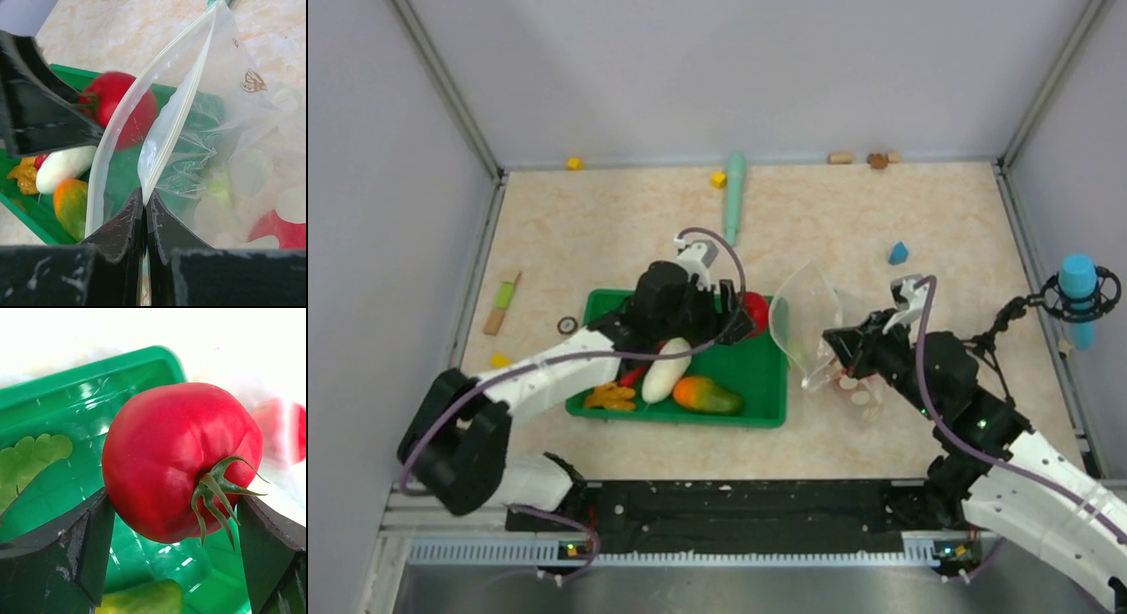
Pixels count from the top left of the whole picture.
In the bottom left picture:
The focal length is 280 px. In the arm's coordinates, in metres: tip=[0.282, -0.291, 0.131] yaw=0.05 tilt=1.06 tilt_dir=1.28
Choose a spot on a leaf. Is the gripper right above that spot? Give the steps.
Leaf: at (21, 462)
Where the gripper would land: (174, 496)
Gap right in the image ≈ -0.072 m
Gap up in the image ≈ 0.024 m
Image right, in the arm's axes = (cos(yaw), sin(yaw)) = (cos(0.05), sin(0.05)) = (0.999, 0.050)
Image up, in the arm's axes = (-sin(yaw), cos(yaw)) = (-0.050, 0.999)
Move = gap right × image right + gap up × image up = -0.072 × (0.999, 0.050) + 0.024 × (-0.050, 0.999) = (-0.073, 0.020) m
Target = tip + move = (0.282, -0.291) + (-0.073, 0.020) = (0.209, -0.271) m
Length of the move = √((-0.073)² + 0.020²) = 0.076 m
Lined up (within 0.02 m)? 0.076 ≥ 0.02, so no
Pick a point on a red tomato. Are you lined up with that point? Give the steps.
Red tomato: at (174, 454)
Where the gripper would land: (174, 496)
Gap right in the image ≈ -0.022 m
Gap up in the image ≈ 0.017 m
Image right, in the arm's axes = (cos(yaw), sin(yaw)) = (cos(0.05), sin(0.05)) = (0.999, 0.050)
Image up, in the arm's axes = (-sin(yaw), cos(yaw)) = (-0.050, 0.999)
Move = gap right × image right + gap up × image up = -0.022 × (0.999, 0.050) + 0.017 × (-0.050, 0.999) = (-0.023, 0.016) m
Target = tip + move = (0.282, -0.291) + (-0.023, 0.016) = (0.259, -0.275) m
Length of the move = √((-0.023)² + 0.016²) = 0.028 m
Lined up (within 0.02 m)? 0.028 ≥ 0.02, so no
